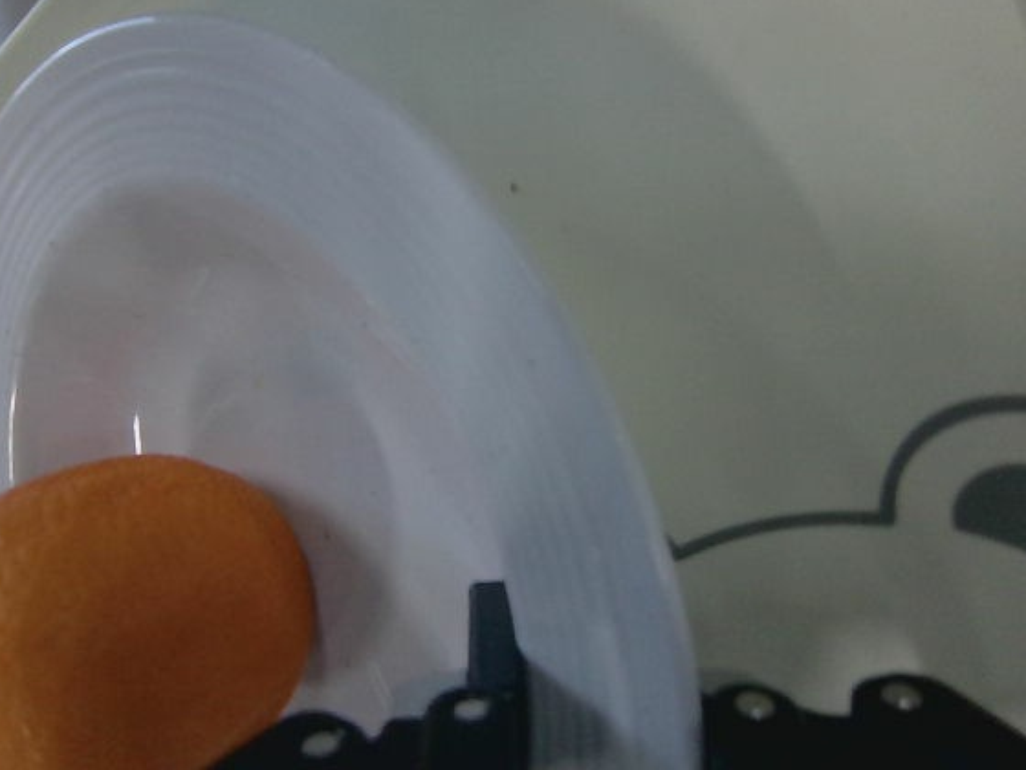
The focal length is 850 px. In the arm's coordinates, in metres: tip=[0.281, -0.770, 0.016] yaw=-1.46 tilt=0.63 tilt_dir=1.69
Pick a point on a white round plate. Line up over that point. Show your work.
White round plate: at (218, 261)
Where the gripper would land: (551, 632)
Gap right in the image ≈ -0.061 m
Gap up in the image ≈ 0.072 m
Image right, in the arm's axes = (cos(yaw), sin(yaw)) = (cos(-1.46), sin(-1.46)) = (0.111, -0.994)
Image up, in the arm's axes = (-sin(yaw), cos(yaw)) = (0.994, 0.111)
Move = gap right × image right + gap up × image up = -0.061 × (0.111, -0.994) + 0.072 × (0.994, 0.111) = (0.065, 0.069) m
New position = tip + move = (0.281, -0.770) + (0.065, 0.069) = (0.346, -0.701) m
Distance to move = √(0.065² + 0.069²) = 0.095 m
Lined up before moving (within 0.02 m)? 0.095 ≥ 0.02, so no
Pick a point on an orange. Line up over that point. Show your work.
Orange: at (116, 613)
Where the gripper would land: (551, 632)
Gap right in the image ≈ -0.056 m
Gap up in the image ≈ 0.010 m
Image right, in the arm's axes = (cos(yaw), sin(yaw)) = (cos(-1.46), sin(-1.46)) = (0.111, -0.994)
Image up, in the arm's axes = (-sin(yaw), cos(yaw)) = (0.994, 0.111)
Move = gap right × image right + gap up × image up = -0.056 × (0.111, -0.994) + 0.010 × (0.994, 0.111) = (0.004, 0.057) m
New position = tip + move = (0.281, -0.770) + (0.004, 0.057) = (0.285, -0.713) m
Distance to move = √(0.004² + 0.057²) = 0.057 m
Lined up before moving (within 0.02 m)? 0.057 ≥ 0.02, so no
